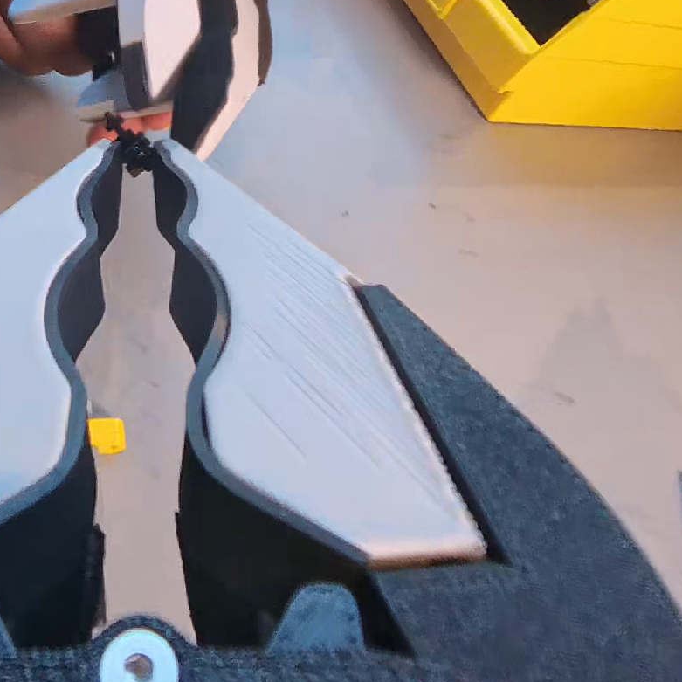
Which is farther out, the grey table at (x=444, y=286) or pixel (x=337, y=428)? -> The grey table at (x=444, y=286) is the farther one.
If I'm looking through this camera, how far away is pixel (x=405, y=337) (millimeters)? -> The camera is 94 millimetres from pixel (x=405, y=337).
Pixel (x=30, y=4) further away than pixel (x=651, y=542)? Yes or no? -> No.
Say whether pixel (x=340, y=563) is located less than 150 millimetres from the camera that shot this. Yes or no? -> Yes.
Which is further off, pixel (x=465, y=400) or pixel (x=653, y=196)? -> Pixel (x=653, y=196) is farther.
